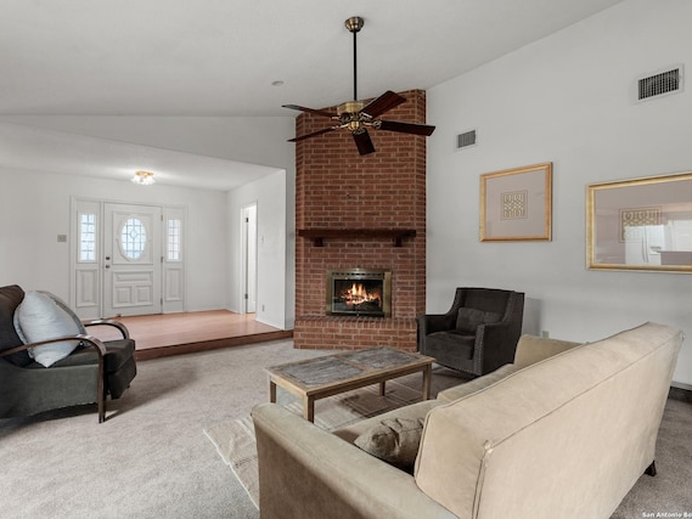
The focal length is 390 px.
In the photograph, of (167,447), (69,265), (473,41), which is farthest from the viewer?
(69,265)

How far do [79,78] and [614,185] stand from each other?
15.1ft

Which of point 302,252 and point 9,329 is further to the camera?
point 302,252

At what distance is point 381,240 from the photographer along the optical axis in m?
4.97

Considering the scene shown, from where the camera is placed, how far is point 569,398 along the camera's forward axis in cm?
103

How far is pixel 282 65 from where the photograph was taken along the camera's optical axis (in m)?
3.60

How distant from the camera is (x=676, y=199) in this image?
9.73 ft

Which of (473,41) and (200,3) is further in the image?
(473,41)

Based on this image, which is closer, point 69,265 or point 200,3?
point 200,3

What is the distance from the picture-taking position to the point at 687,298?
2937mm

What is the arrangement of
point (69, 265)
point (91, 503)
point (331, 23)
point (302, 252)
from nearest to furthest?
point (91, 503), point (331, 23), point (302, 252), point (69, 265)

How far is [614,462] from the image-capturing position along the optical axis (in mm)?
1455

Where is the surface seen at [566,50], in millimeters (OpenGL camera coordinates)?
(2060, 1956, -3607)

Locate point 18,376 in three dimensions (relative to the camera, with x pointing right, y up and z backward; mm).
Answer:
(-2097, -750, -2585)

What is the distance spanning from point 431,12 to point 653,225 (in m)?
2.47

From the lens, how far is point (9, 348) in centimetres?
261

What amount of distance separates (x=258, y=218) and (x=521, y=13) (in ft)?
14.3

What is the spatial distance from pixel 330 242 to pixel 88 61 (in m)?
2.99

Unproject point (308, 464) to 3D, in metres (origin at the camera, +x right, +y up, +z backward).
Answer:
(-0.11, -0.61, -1.16)

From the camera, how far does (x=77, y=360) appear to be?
2.79 meters

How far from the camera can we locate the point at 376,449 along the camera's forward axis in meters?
1.18

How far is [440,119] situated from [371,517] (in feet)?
15.1

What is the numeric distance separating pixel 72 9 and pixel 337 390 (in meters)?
2.84
